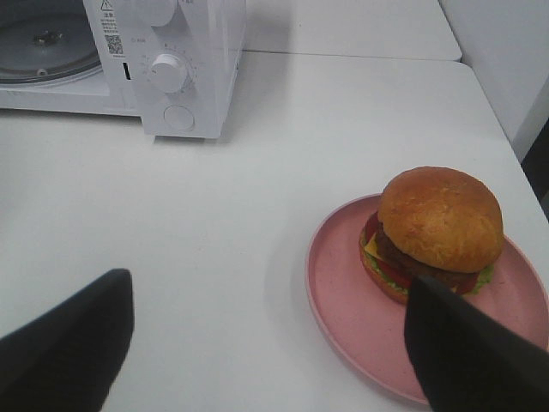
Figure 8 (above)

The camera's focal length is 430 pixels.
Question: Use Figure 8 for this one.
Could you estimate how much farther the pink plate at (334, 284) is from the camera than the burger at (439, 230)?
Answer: around 6.0 centimetres

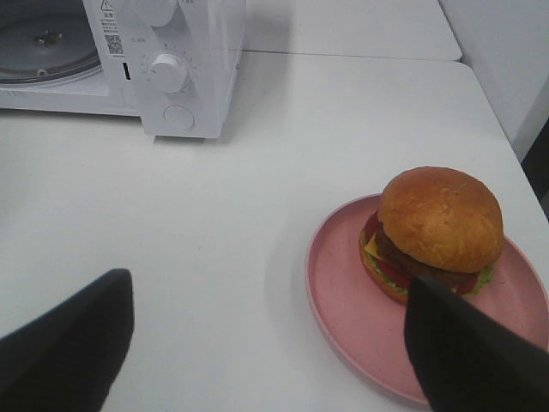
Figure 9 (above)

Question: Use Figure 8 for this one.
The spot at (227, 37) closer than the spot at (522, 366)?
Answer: no

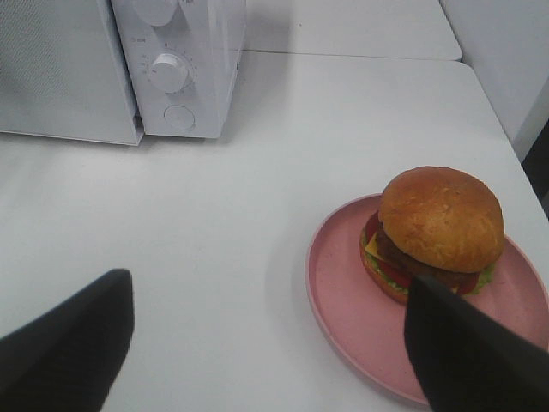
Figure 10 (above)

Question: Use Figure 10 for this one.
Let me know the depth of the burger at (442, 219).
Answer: around 32.7 centimetres

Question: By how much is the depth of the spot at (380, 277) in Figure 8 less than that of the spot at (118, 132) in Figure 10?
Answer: 15.0 centimetres

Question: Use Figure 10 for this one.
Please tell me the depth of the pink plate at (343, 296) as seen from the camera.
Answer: around 37.7 centimetres

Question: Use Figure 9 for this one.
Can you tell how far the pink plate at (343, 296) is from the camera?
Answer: around 37.8 centimetres

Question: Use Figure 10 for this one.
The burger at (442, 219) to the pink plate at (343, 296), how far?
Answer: around 11.0 centimetres

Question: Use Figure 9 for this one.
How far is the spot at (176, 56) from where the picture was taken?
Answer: around 44.4 centimetres

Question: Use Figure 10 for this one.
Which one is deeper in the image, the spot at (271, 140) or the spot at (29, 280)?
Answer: the spot at (271, 140)

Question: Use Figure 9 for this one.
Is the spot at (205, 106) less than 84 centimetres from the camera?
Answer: yes

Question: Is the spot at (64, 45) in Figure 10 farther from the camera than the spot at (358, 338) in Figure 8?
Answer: yes

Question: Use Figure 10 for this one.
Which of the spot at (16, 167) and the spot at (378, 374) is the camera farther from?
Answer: the spot at (16, 167)

